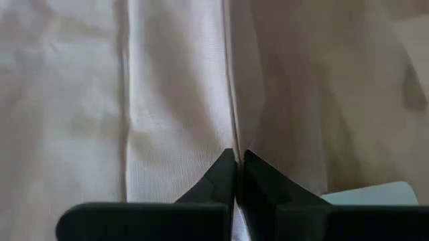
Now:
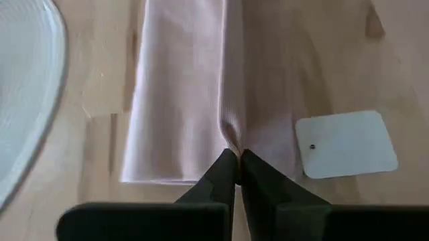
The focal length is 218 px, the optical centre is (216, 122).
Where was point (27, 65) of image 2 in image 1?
out of view
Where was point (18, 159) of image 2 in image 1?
out of view
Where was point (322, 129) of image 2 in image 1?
hidden
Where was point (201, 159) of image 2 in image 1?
out of view
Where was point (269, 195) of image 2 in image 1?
on the gripper
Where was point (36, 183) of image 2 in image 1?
out of view
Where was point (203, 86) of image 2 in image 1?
hidden
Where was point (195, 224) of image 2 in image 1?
on the gripper
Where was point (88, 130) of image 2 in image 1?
hidden
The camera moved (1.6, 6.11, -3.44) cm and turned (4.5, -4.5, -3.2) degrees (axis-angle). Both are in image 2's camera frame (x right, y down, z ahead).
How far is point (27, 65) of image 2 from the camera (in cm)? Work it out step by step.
In image 1: out of view, so can't triangulate
Depth ≈ 19.7 cm
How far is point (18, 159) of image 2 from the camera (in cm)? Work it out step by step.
In image 1: out of view, so can't triangulate
Depth ≈ 16.9 cm
